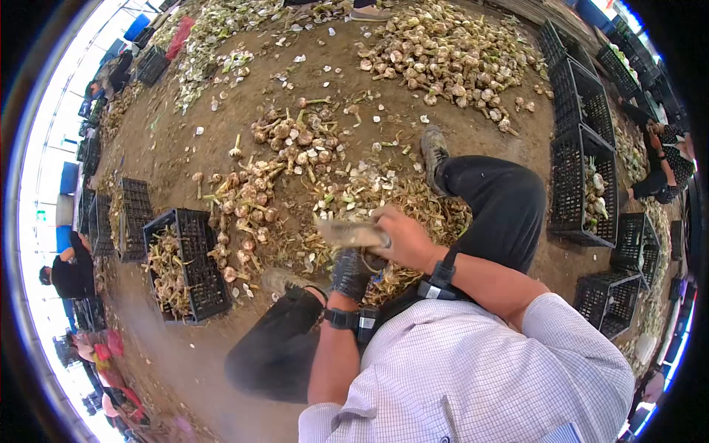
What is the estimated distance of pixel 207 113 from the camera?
0.82 metres

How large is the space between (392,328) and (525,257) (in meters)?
0.28

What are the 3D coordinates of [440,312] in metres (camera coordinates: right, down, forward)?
(0.142, 0.140, 0.349)

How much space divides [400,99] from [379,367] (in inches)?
33.95

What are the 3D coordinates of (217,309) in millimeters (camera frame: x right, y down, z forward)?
(-550, 312, 728)

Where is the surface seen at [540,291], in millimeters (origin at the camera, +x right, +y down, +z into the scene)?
(314, 106, 283)

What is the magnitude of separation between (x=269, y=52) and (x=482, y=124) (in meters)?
1.02

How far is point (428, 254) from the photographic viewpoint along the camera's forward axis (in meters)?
0.38

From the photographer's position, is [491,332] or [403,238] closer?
[491,332]

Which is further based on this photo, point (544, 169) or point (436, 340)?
point (544, 169)

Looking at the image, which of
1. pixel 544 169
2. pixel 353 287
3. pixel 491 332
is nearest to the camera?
pixel 491 332

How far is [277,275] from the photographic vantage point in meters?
0.73

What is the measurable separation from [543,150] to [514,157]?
166 millimetres

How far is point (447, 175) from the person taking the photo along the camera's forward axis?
602 mm

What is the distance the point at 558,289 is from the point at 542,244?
0.22m

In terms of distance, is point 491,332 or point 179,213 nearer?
point 491,332

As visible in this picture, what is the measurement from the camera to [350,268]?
41.0 centimetres

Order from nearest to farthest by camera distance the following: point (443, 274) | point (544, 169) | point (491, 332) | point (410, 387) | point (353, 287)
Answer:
point (410, 387) < point (491, 332) < point (443, 274) < point (353, 287) < point (544, 169)

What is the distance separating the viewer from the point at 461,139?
73.8cm

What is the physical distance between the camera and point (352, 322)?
1.278ft

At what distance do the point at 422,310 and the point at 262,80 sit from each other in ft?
3.51

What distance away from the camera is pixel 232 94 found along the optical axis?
0.81 metres

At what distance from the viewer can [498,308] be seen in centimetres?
32.0
